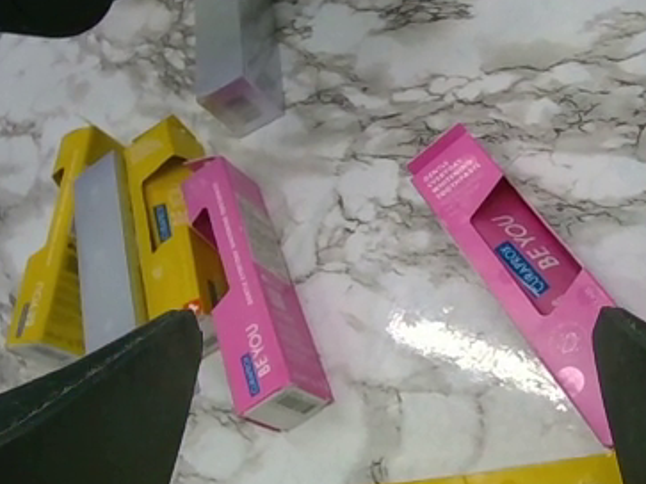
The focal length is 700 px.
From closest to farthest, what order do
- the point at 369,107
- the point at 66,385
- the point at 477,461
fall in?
1. the point at 66,385
2. the point at 477,461
3. the point at 369,107

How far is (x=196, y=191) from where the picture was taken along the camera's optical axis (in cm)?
41.6

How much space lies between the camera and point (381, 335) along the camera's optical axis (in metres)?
0.350

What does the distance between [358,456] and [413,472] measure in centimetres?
3.1

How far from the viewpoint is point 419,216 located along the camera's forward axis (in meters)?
0.368

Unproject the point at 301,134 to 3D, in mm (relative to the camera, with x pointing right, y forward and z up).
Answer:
(-13, 445, 68)

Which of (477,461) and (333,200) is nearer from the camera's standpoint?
(477,461)

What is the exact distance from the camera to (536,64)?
1.197 feet

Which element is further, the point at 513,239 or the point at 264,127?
the point at 264,127

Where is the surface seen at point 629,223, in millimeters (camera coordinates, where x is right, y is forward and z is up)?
(137, 299, 8)

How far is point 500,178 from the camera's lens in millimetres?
311

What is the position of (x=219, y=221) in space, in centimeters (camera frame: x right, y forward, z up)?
(-5.5, 39.3, 1.1)

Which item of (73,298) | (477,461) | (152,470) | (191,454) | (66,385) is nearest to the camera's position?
(66,385)

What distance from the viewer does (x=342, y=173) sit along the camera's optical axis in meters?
0.411

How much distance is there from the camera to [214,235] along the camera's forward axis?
1.354 feet

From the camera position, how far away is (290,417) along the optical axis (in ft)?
1.137

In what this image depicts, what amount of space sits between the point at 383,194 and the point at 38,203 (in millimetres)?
321

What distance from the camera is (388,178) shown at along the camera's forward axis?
1.279 feet

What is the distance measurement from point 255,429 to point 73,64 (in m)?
0.419

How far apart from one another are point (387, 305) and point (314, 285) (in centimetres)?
5.0

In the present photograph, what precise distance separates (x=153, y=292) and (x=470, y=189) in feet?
0.620

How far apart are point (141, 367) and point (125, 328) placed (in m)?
0.279

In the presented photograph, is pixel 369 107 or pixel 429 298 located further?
pixel 369 107
